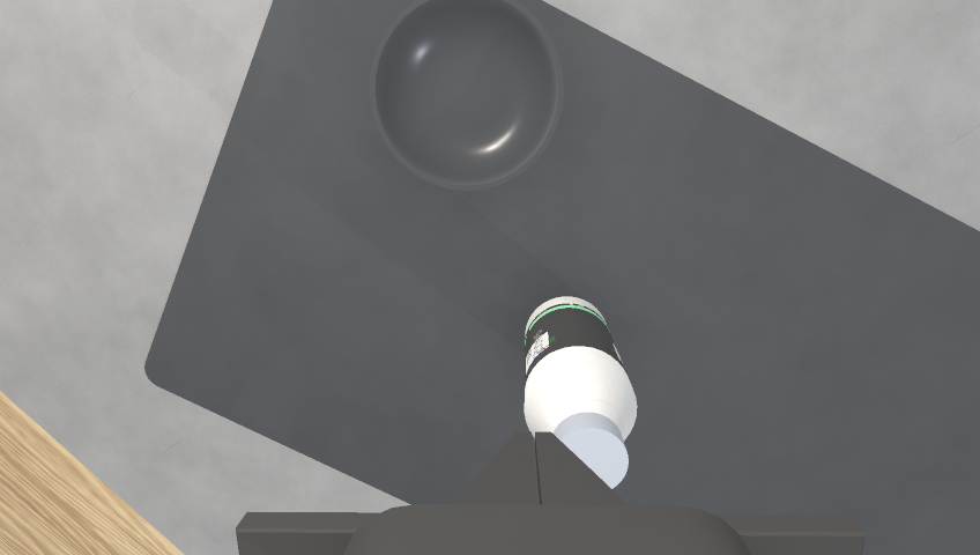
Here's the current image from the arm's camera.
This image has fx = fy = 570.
In the gripper's forward direction, the gap from the tips to the bottle near (579, 385) measures 88 mm.
Pixel (445, 184) is located 186 mm from the end effector's fingertips.
Relative to where the jaws point in the wrist view, pixel (445, 43) is 134 mm up.
